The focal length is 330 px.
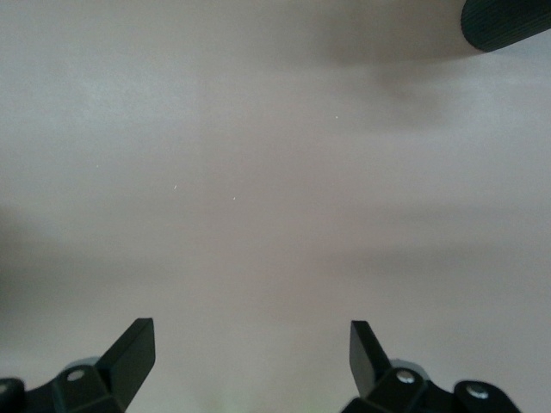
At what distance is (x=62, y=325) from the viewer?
0.595m

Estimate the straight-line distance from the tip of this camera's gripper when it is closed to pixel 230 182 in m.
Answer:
0.399

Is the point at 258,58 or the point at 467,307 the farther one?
the point at 467,307

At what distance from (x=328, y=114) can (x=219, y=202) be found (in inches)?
8.86

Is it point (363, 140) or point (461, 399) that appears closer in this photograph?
point (461, 399)

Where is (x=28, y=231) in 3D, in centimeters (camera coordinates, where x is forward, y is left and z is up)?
(56.1, 42.3, -4.1)

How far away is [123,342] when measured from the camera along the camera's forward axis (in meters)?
0.127

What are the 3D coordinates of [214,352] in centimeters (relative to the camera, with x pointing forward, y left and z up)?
(60.6, 11.5, -26.4)

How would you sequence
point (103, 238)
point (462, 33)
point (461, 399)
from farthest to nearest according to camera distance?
point (103, 238)
point (462, 33)
point (461, 399)

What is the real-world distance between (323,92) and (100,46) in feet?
1.140

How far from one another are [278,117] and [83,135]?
1.029ft

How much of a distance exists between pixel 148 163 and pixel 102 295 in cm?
25.2

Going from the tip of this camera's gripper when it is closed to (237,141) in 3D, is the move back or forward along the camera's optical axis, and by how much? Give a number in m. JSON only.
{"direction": "forward", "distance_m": 0.367}

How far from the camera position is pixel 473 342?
600 mm

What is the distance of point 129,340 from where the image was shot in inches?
5.04

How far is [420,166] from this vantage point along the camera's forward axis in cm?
53.8

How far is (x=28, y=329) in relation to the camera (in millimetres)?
596

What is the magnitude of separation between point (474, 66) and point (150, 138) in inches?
20.38

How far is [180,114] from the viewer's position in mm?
522

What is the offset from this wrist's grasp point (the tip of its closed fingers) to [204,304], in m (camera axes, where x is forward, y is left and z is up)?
(0.423, 0.118, -0.110)

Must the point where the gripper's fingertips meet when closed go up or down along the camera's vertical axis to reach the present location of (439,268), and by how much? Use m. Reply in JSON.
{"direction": "down", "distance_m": 0.044}

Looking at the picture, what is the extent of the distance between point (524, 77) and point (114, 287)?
754mm

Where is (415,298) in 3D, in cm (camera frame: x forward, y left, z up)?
(58.4, -24.2, -16.1)

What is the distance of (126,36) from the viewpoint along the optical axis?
19.66 inches

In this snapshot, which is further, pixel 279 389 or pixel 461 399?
pixel 279 389

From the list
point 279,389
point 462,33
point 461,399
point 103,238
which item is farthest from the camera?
point 279,389

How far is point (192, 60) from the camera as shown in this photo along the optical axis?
1.661 feet
